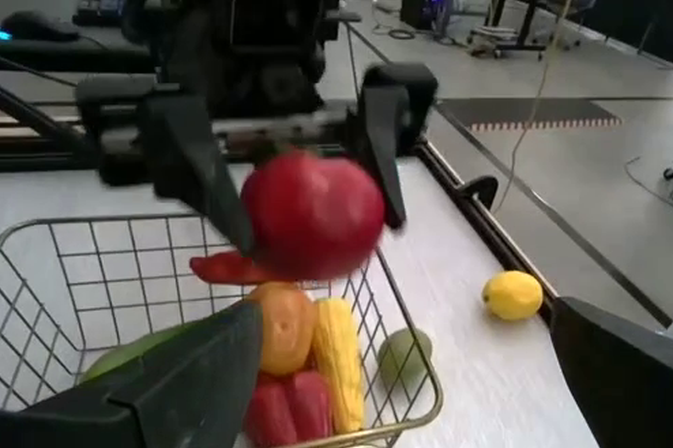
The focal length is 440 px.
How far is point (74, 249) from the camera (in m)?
0.487
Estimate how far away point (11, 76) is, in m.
0.787
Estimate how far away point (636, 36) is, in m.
4.962
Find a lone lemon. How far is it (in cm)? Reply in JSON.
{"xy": [512, 294], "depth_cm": 46.8}
